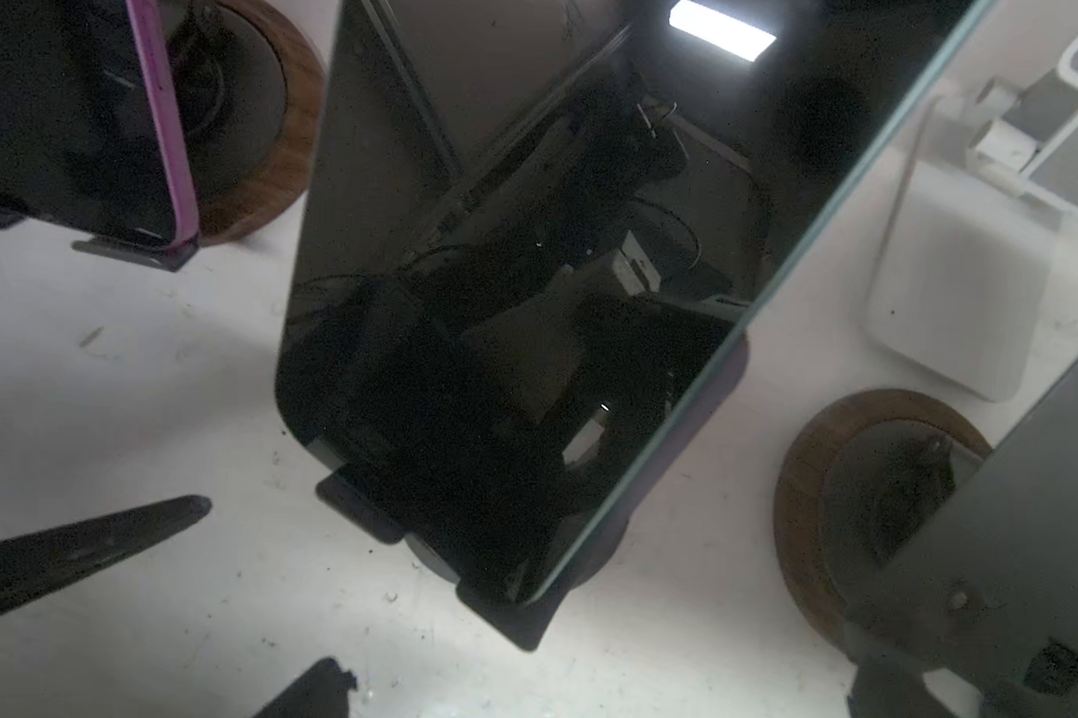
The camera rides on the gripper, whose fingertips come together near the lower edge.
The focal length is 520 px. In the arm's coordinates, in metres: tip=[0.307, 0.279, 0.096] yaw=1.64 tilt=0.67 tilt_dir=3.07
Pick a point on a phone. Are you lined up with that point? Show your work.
Phone: at (17, 66)
Where the gripper would land if it went straight down: (580, 600)
Error right in the picture ≈ -0.139 m
Error up in the picture ≈ 0.124 m
Picture right, in the arm's axes = (cos(yaw), sin(yaw)) = (cos(1.64), sin(1.64)) = (-0.069, 0.998)
Picture up, in the arm's axes = (-sin(yaw), cos(yaw)) = (-0.998, -0.069)
Move = error right × picture right + error up × picture up = -0.139 × (-0.069, 0.998) + 0.124 × (-0.998, -0.069) = (-0.114, -0.147) m
Goal = tip + move = (0.307, 0.279) + (-0.114, -0.147) = (0.193, 0.132) m
Length of the move = √((-0.114)² + (-0.147)²) = 0.186 m
Lined up (within 0.02 m)? 0.186 ≥ 0.02, so no
